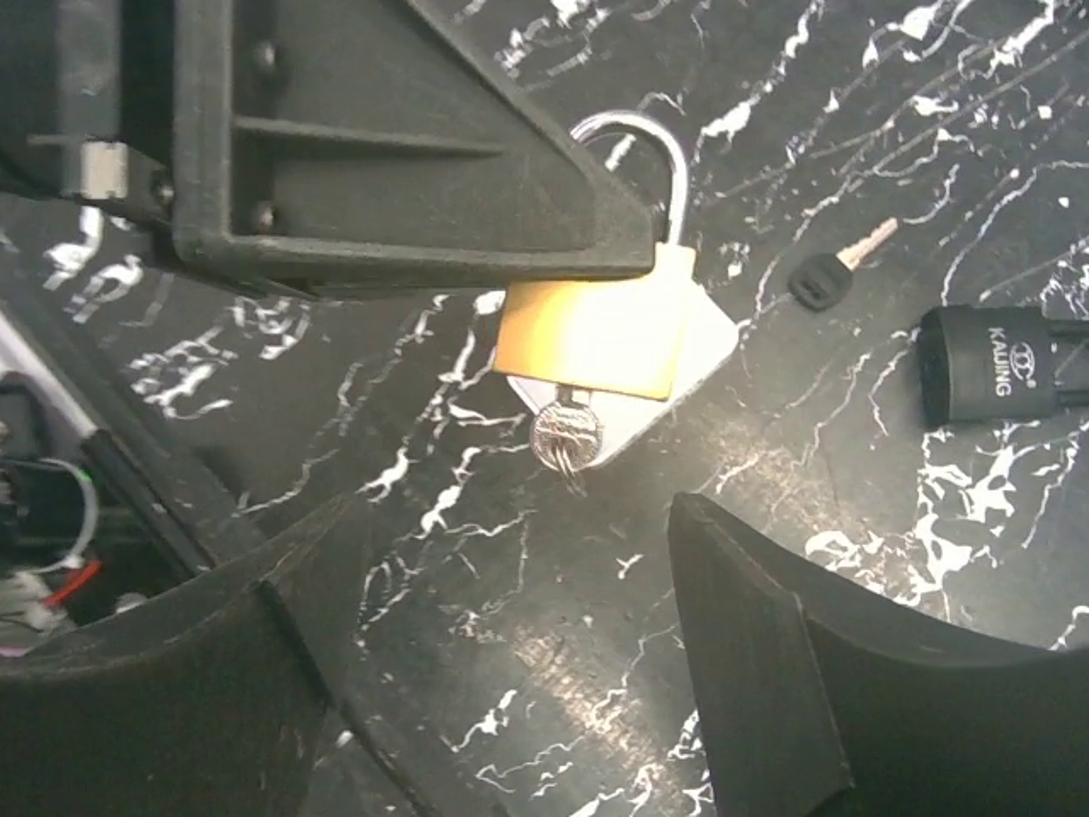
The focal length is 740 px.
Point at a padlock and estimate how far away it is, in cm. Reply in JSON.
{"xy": [986, 348], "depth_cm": 33.4}
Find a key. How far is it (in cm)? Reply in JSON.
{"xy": [821, 281], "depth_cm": 37.5}
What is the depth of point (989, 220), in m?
0.37
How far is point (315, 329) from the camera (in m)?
0.43
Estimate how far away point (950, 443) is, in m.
0.36
